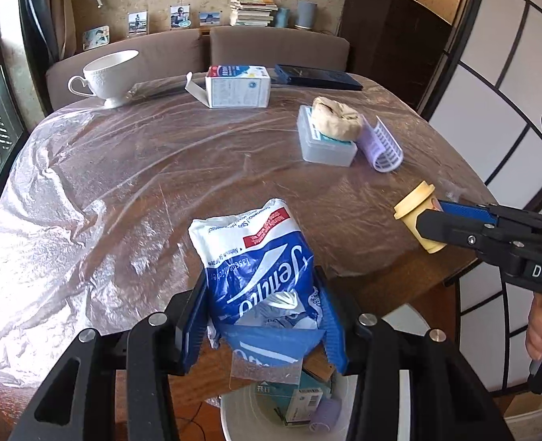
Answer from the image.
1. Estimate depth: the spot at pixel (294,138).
26.6 centimetres.
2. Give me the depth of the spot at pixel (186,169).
21.4 centimetres.
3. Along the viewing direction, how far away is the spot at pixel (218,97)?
27.2 centimetres.
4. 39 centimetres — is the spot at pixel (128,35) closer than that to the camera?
No.
